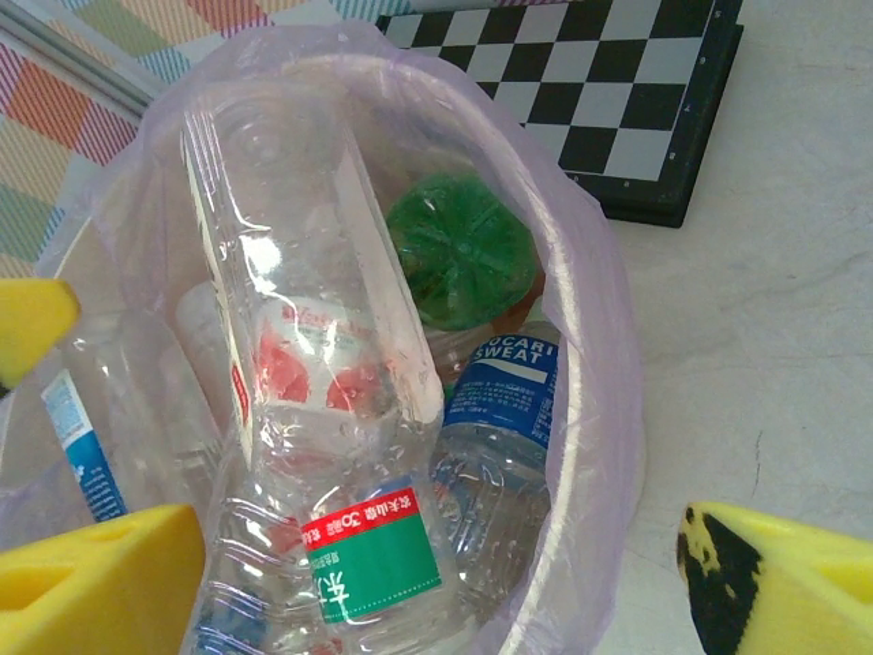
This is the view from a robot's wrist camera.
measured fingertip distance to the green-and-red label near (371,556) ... 5.9 cm.
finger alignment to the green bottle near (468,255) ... Right 1.2 cm; up 0.9 cm.
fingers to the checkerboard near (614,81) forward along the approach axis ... 40.7 cm.
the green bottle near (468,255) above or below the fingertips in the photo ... Above.
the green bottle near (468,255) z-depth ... 19.8 cm.
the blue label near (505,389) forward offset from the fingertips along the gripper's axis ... 11.5 cm.
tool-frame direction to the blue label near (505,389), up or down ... Down.
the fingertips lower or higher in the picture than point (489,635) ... Higher.
